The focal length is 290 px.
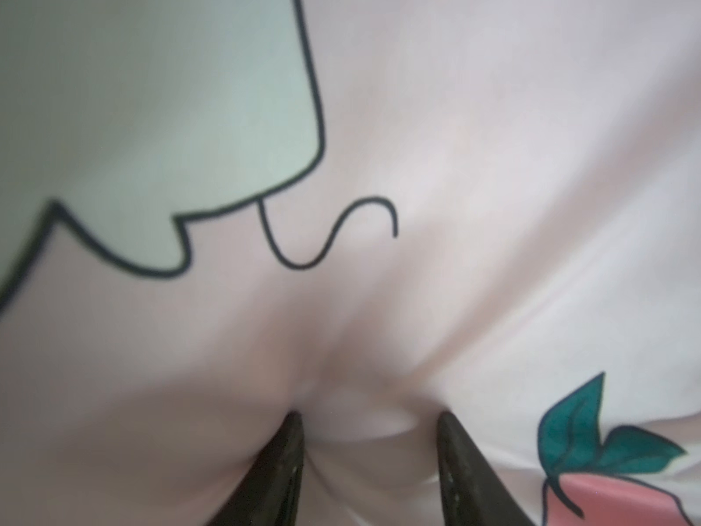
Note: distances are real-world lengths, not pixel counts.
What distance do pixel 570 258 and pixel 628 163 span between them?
2.4cm

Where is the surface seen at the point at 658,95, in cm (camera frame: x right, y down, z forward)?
(6.9, -3.5, 6.0)

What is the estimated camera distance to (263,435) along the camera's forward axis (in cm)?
9.5

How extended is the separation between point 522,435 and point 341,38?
0.415 ft

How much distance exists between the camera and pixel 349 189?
0.066 m

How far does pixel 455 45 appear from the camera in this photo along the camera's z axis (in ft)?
0.186

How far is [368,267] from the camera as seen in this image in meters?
0.077

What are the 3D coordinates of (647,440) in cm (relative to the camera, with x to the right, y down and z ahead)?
(11.3, 6.3, 10.4)

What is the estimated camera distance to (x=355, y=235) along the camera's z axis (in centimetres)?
7.2

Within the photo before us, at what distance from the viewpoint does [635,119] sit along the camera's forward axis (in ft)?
0.203

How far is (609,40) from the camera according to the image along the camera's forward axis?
57 millimetres

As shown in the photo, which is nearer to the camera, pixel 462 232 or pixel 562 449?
pixel 462 232

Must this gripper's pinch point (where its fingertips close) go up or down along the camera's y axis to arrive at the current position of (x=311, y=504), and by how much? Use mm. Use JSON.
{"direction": "down", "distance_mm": 32}

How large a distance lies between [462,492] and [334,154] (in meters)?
0.079

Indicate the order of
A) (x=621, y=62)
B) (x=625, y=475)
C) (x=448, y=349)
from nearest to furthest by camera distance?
(x=621, y=62) < (x=448, y=349) < (x=625, y=475)

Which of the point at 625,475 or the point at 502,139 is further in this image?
the point at 625,475

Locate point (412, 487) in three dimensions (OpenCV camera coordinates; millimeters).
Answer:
(23, 77, 107)

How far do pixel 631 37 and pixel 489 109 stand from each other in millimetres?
32

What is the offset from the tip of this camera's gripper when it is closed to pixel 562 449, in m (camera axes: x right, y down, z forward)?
(0.073, 0.016, 0.010)

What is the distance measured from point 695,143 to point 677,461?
117 mm

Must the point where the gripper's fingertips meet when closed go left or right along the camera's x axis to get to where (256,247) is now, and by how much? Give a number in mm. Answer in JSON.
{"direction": "left", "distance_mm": 28}

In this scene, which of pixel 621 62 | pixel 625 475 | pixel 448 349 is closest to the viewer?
pixel 621 62

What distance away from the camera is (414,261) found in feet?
0.247

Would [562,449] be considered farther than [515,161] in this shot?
Yes

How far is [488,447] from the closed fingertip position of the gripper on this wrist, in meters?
0.047

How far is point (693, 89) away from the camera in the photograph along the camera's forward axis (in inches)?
2.34

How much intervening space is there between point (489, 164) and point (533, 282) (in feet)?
0.110
